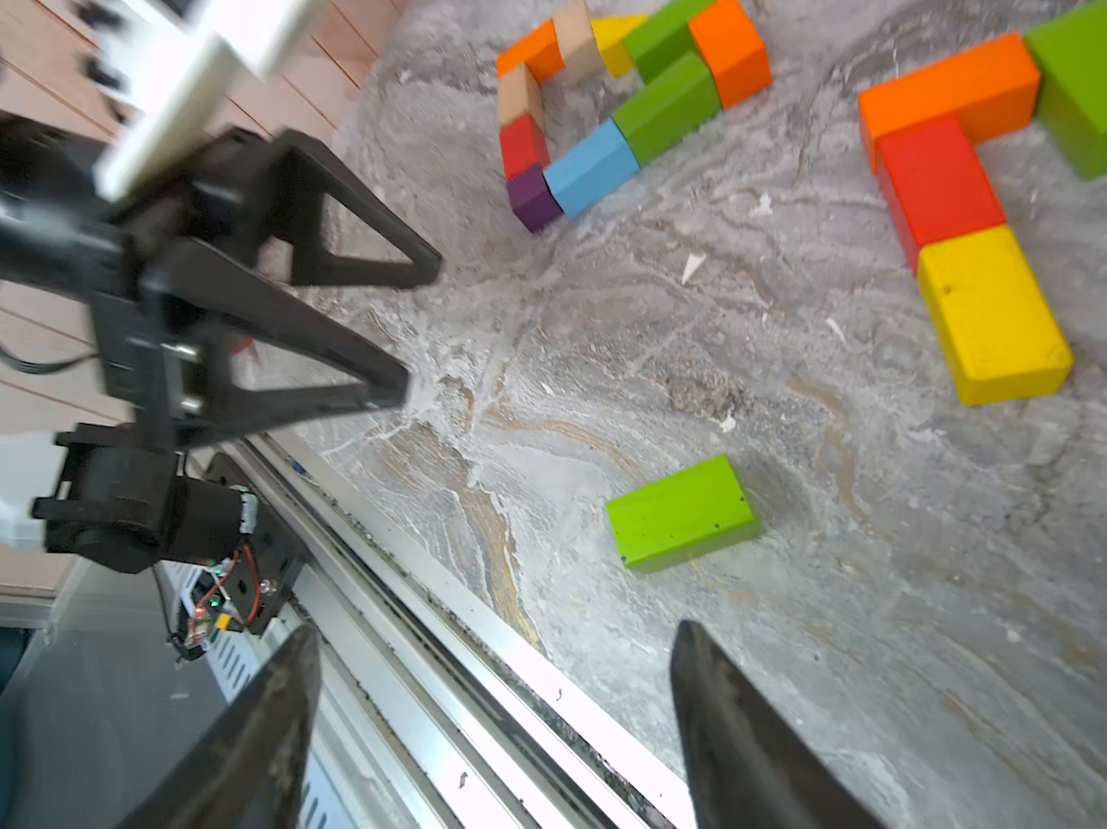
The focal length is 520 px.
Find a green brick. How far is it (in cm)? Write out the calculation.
Position in the image: (665, 111)
Edges: (649, 84), (686, 134)
Size in pixels = √((686 - 649)² + (134 - 84)²) = 62 px
True size ≈ 3.9 cm
Depth = focal length × true size / size in pixels = 520 × 3.9 / 62 = 32.7 cm
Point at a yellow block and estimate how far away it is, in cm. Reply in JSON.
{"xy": [1002, 340], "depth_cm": 19.3}
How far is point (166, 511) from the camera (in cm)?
38.0
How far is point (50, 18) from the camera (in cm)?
51.8
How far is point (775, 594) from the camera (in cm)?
22.6
